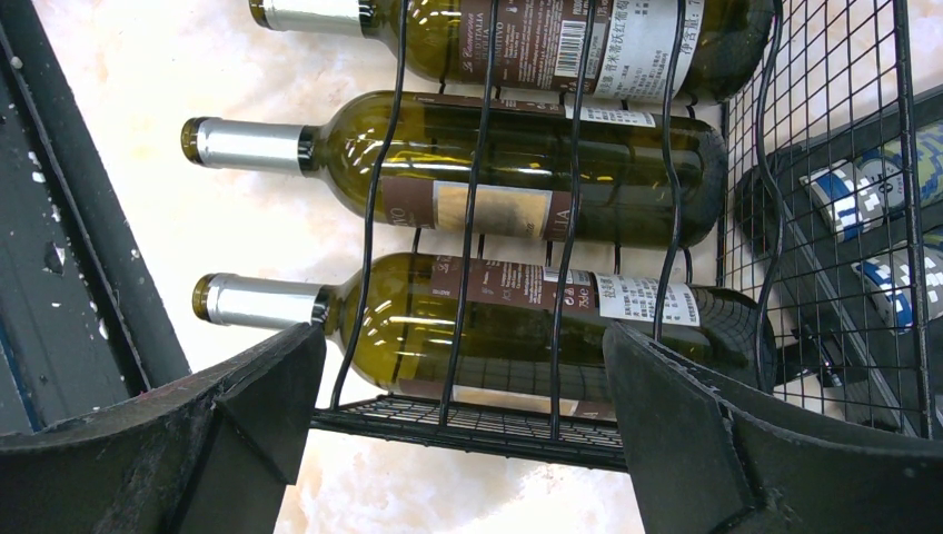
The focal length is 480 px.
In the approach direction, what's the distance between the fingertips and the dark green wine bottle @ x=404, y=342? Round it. 4 centimeters from the fingertips.
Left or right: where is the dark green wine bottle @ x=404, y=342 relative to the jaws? Left, judging by the image.
